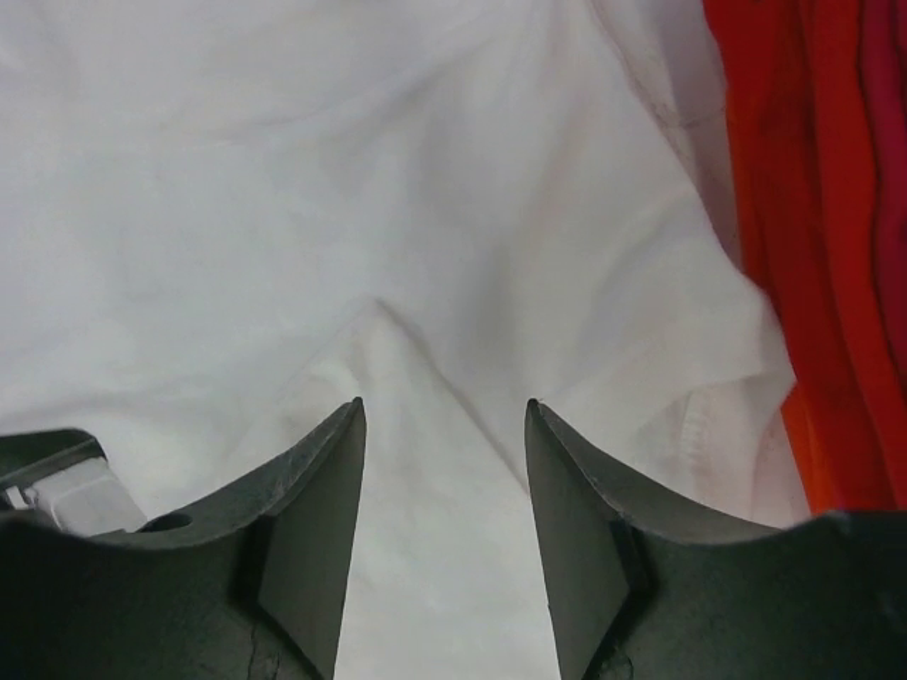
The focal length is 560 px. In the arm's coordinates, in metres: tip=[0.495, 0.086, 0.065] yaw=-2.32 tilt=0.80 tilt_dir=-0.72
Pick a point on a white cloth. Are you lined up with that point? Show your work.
White cloth: pixel (281, 208)
Where the gripper would land if lowered straight down: (449, 392)
Error right in the image ≈ -0.058 m
Error up in the image ≈ 0.064 m
Image right, in the arm's axes = (cos(yaw), sin(yaw)) = (cos(-2.32), sin(-2.32)) = (-0.681, -0.732)
Image up, in the arm's axes = (-sin(yaw), cos(yaw)) = (0.732, -0.681)
Move = error right * image right + error up * image up = -0.058 * (-0.681, -0.732) + 0.064 * (0.732, -0.681) = (0.086, -0.001) m
New position = tip + move = (0.495, 0.086) + (0.086, -0.001) = (0.581, 0.085) m
Length of the move = sqrt(0.086^2 + (-0.001)^2) = 0.086 m
Lined up (within 0.02 m)? 0.086 >= 0.02, so no
